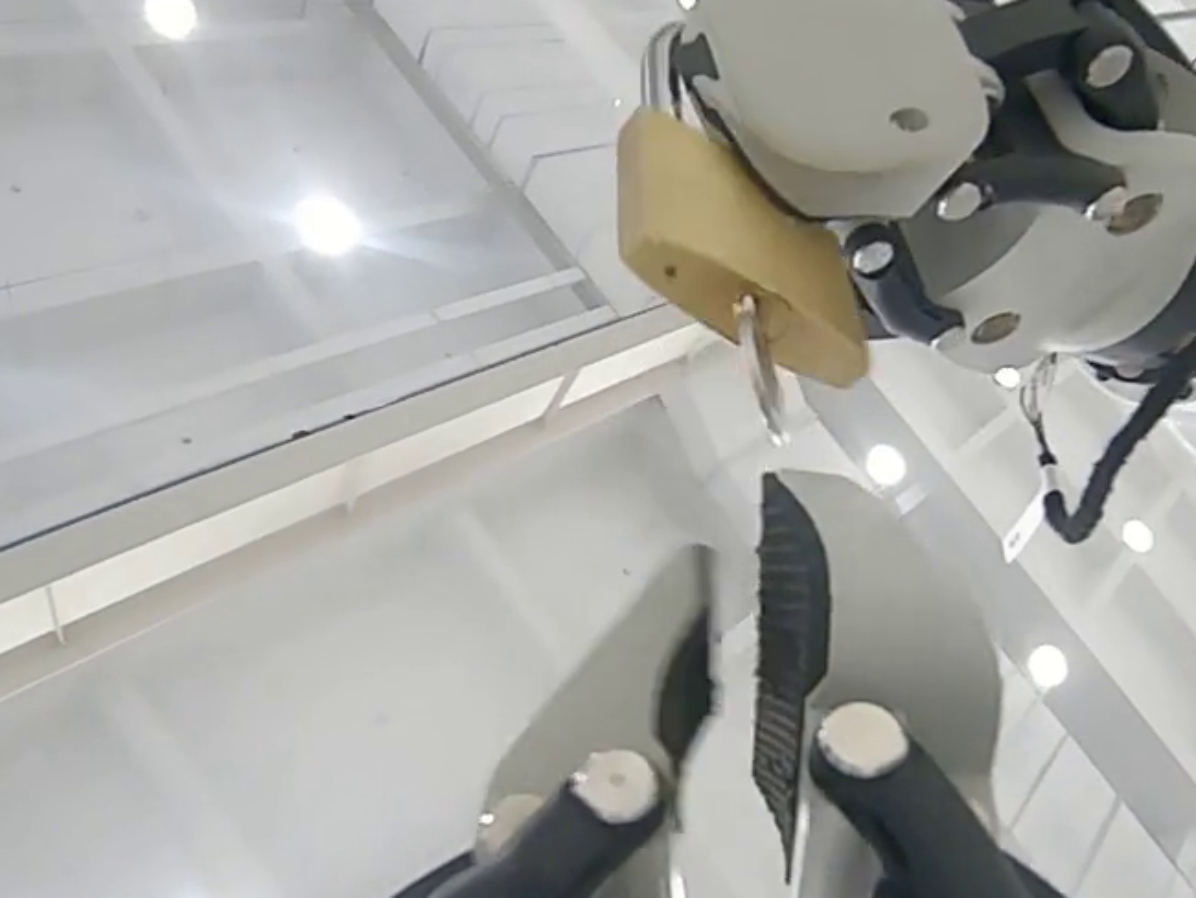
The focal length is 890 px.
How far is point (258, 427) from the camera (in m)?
3.13
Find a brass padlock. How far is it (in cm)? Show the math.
Location: (705, 236)
Edge pixels: (617, 158), (868, 365)
Size in pixels = √((868 - 617)² + (365 - 158)²) = 325 px
Real size ≈ 5.2 cm
Distance = focal length × real size / size in pixels = 890 × 5.2 / 325 = 14.2 cm
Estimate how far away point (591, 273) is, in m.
3.91
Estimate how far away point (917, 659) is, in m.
0.10
